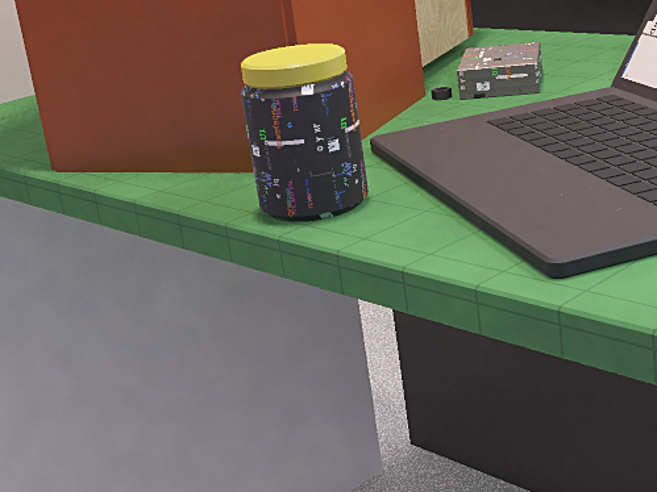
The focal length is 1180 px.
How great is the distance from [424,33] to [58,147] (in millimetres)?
366

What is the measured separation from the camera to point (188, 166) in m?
0.93

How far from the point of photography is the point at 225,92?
0.89 metres

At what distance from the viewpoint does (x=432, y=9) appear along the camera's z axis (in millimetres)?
1144

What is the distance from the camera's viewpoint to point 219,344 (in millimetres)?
1569

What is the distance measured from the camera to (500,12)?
1449 millimetres

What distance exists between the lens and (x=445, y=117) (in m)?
0.99

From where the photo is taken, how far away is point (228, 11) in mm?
867

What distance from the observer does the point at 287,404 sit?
166.8 centimetres

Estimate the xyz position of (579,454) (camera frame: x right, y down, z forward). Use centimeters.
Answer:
(34.2, 28.4, 160.5)

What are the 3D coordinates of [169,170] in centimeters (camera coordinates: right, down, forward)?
(-12.6, -6.0, 94.4)

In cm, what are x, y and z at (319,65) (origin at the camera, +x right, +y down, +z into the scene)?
(-0.6, -11.5, 74.8)

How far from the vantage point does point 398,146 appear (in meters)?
0.88
